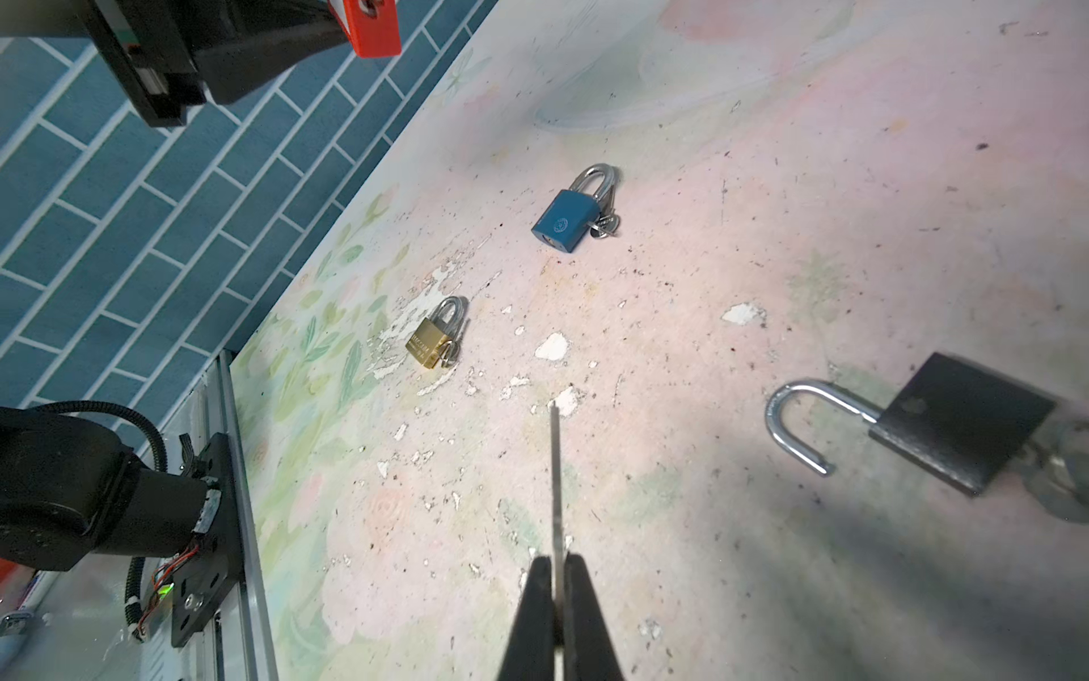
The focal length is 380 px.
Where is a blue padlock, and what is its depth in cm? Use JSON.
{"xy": [576, 214], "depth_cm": 24.6}
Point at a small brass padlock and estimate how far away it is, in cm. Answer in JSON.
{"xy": [433, 346], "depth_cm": 27.5}
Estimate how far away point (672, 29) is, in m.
0.301
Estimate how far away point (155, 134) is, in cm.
45.5
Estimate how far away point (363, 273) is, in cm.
41.9
